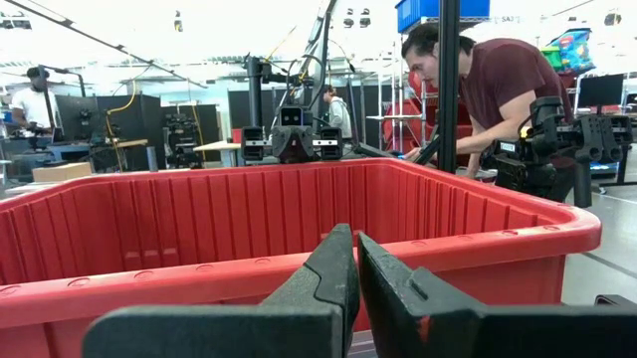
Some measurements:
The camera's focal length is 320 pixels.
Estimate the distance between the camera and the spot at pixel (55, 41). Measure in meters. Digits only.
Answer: 4.03
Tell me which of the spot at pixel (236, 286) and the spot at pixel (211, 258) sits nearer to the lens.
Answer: spot at pixel (236, 286)
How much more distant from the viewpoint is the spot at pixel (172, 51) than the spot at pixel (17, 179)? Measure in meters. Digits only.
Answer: 0.71
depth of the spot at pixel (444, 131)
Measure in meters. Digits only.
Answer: 0.76
